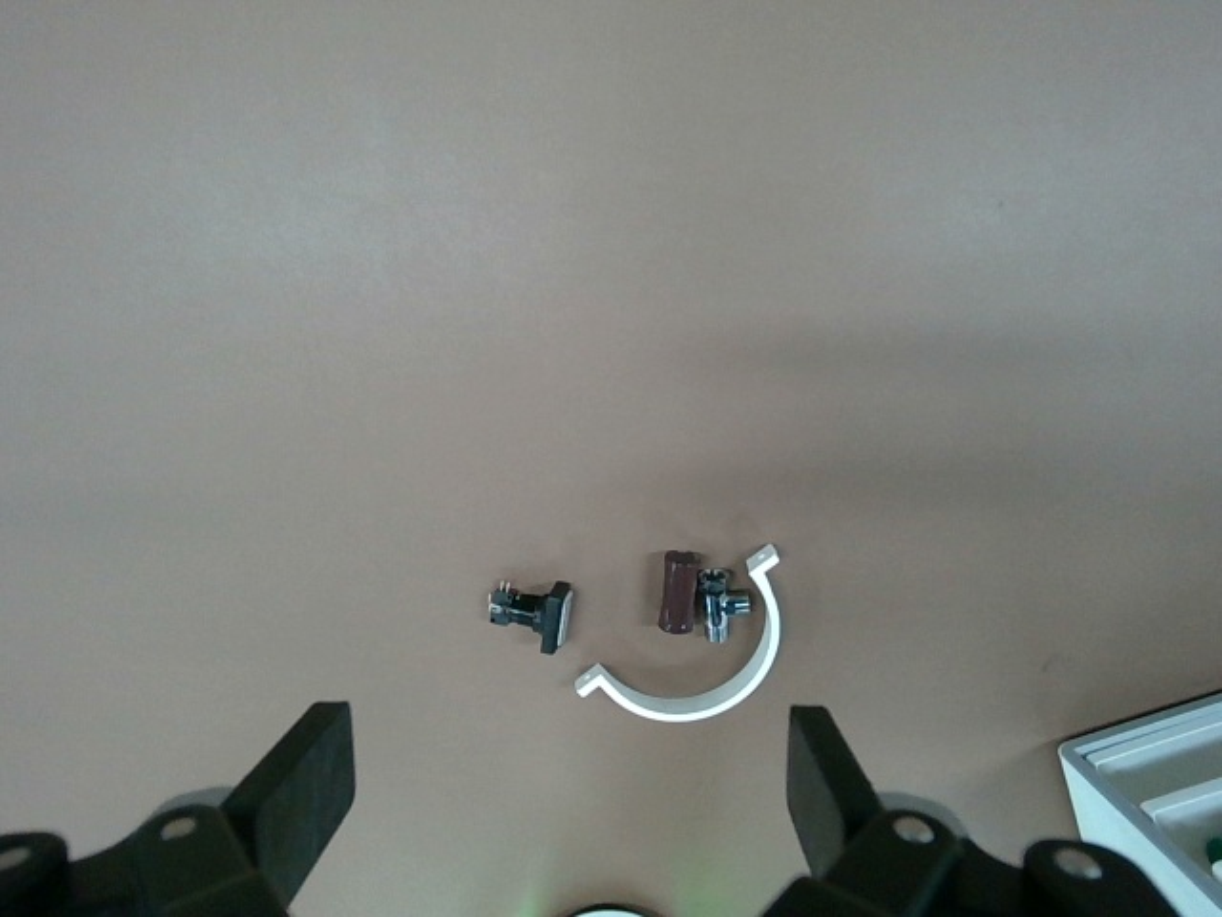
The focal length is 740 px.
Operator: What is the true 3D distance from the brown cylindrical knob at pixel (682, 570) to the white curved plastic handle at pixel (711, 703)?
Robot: Around 12.6 cm.
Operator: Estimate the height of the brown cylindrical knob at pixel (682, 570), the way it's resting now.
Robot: Around 2.7 cm.
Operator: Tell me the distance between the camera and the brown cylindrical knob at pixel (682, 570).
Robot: Around 57.7 cm.
